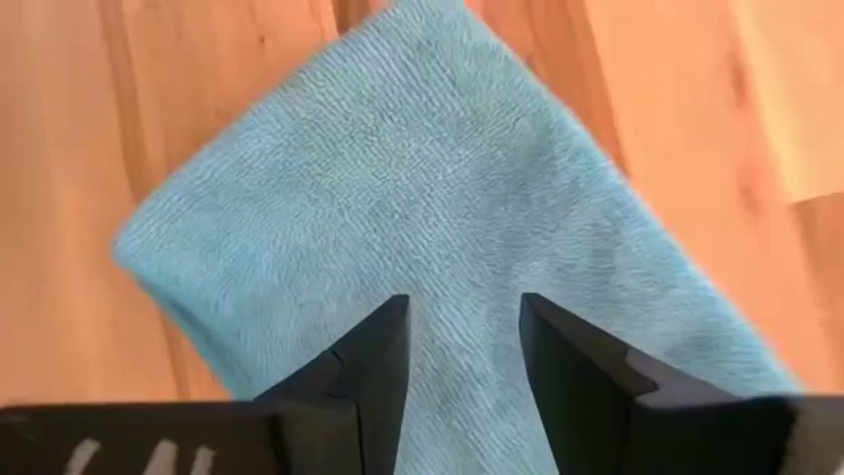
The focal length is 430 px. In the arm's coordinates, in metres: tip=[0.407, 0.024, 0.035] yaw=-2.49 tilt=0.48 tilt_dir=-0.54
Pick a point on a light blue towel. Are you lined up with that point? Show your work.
Light blue towel: at (409, 177)
Where the gripper would land: (479, 301)
Error right in the picture ~ -0.023 m
Error up in the picture ~ 0.041 m
Picture right, in the arm's axes = (cos(yaw), sin(yaw)) = (cos(-2.49), sin(-2.49)) = (-0.795, -0.606)
Picture up, in the arm's axes = (-sin(yaw), cos(yaw)) = (0.606, -0.795)
Move = error right * picture right + error up * picture up = -0.023 * (-0.795, -0.606) + 0.041 * (0.606, -0.795) = (0.043, -0.019) m
New position = tip + move = (0.407, 0.024) + (0.043, -0.019) = (0.450, 0.005) m
Length of the move = sqrt(0.043**2 + (-0.019)**2) = 0.047 m
Lined up (within 0.02 m)? 0.047 >= 0.02, so no
